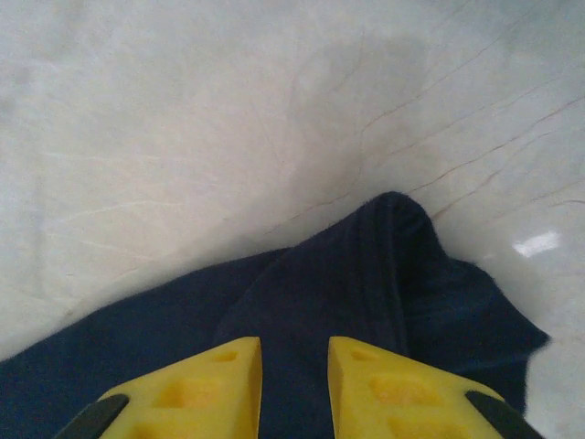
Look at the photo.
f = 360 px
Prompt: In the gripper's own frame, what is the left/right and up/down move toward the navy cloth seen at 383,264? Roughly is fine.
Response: Right by 3 cm and up by 0 cm.

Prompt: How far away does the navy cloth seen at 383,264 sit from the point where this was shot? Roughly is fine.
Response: Around 12 cm.

